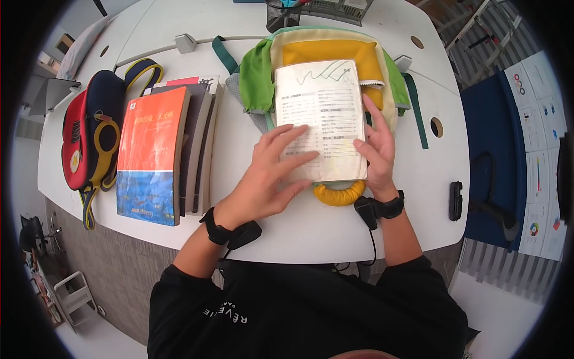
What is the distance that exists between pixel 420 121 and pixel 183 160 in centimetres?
52.4

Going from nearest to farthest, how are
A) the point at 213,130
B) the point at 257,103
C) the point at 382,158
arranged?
the point at 382,158 < the point at 257,103 < the point at 213,130

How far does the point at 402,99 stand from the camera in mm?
282

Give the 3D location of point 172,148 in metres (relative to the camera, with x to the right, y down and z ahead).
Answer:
(-0.166, -0.042, 0.210)

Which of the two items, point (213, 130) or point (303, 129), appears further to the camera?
point (213, 130)

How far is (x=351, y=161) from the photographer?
0.28 metres

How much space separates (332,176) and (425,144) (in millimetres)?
298

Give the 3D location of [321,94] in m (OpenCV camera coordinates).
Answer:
(0.045, -0.138, 0.274)

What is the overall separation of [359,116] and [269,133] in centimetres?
14.5

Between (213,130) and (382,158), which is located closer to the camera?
(382,158)

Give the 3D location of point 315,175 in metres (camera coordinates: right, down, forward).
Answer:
(0.035, -0.006, 0.293)

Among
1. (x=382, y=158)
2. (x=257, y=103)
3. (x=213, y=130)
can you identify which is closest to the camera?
(x=382, y=158)

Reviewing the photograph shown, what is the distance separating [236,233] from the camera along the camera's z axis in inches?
10.93

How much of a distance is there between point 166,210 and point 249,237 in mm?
144

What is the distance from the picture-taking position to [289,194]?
26.2 cm

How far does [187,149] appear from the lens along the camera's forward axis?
0.24 metres

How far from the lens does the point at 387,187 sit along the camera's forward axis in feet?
0.89

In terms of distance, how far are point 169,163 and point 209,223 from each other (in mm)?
108

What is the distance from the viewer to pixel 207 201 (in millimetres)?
323

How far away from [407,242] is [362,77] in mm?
319

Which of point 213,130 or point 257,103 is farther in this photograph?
point 213,130

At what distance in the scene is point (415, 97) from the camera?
36.6cm

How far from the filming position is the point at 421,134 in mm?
373
